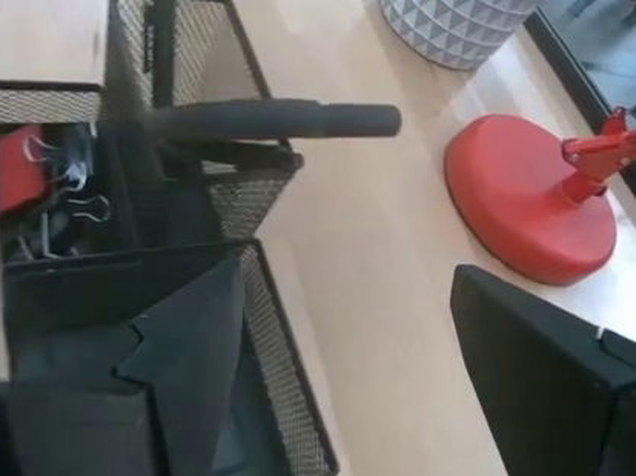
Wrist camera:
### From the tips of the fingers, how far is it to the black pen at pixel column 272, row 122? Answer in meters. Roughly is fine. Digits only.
0.05

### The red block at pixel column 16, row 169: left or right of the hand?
left

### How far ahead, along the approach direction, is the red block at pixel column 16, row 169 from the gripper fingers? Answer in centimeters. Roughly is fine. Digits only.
13

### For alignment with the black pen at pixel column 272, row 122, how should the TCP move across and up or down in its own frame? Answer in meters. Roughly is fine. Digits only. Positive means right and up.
-0.02, 0.03

